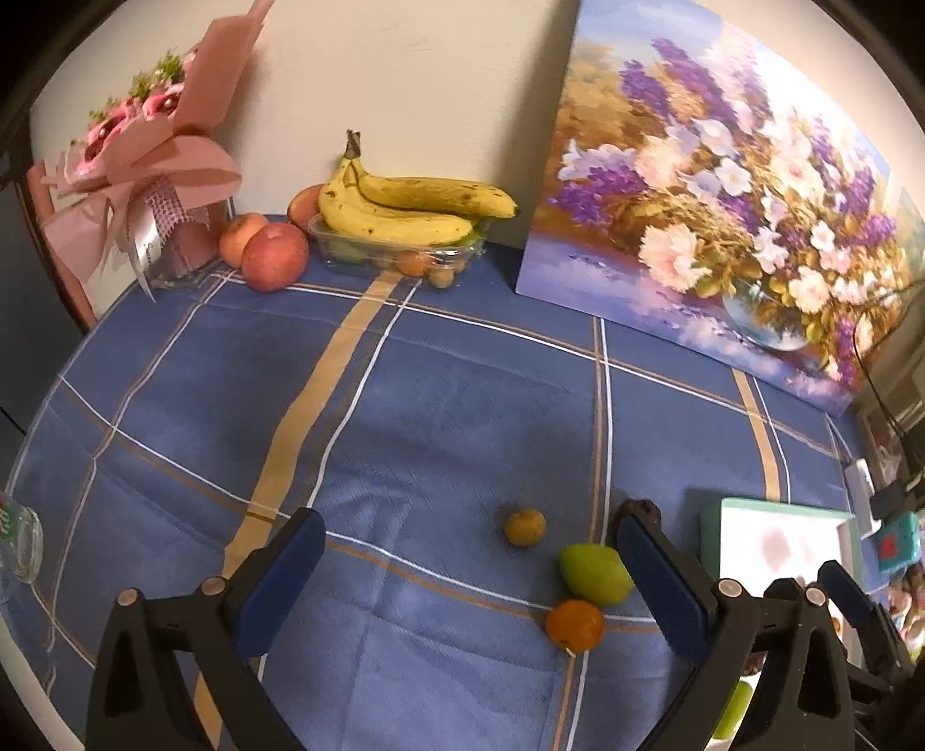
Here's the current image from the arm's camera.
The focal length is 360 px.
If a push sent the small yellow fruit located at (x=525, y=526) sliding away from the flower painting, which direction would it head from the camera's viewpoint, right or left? left
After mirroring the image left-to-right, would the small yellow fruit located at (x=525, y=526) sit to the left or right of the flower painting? right
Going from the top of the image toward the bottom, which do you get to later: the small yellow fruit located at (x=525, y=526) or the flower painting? the small yellow fruit
